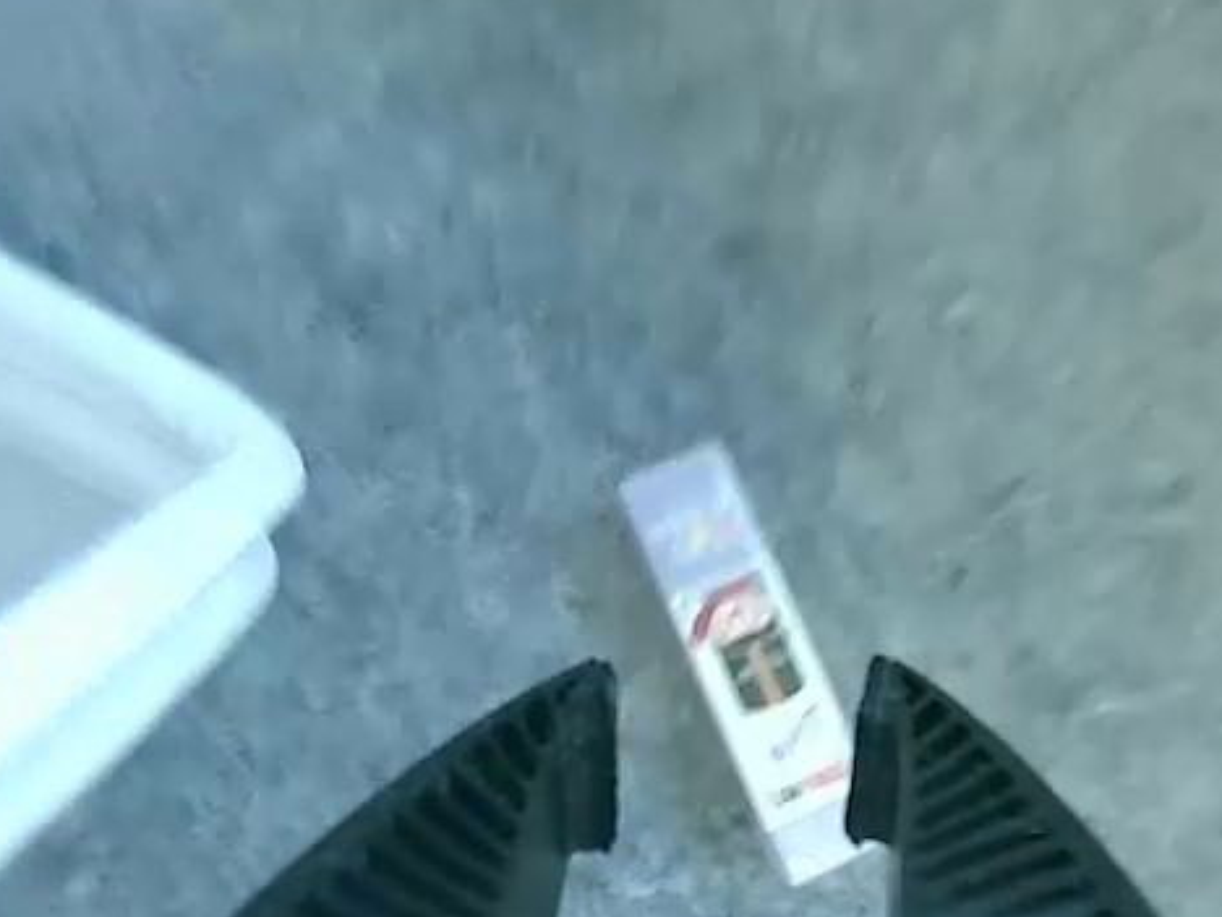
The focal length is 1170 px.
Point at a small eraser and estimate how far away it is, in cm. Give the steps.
Position in the image: (755, 662)
Endpoints: (666, 460), (843, 861)
Apparent size = sqrt((843 - 666)**2 + (861 - 460)**2) = 438 px
True size ~ 5.9 cm
Distance from the camera = focal length * true size / apparent size = 1170 * 5.9 / 438 = 15.8 cm
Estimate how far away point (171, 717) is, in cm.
16.0
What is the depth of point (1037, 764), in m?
0.179
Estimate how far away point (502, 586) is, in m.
0.170
